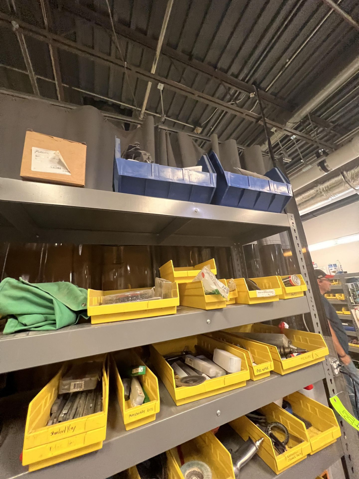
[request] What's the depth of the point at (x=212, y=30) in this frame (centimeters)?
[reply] 145.2 centimeters or so.
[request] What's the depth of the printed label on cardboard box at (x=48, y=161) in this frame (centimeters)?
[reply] 80.8 centimeters or so.
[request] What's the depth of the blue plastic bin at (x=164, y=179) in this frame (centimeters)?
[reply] 98.3 centimeters or so.
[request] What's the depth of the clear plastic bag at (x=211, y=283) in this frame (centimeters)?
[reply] 89.0 centimeters or so.
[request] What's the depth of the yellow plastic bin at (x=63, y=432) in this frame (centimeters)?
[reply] 64.5 centimeters or so.
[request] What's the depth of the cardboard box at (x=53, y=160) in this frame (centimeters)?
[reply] 81.7 centimeters or so.
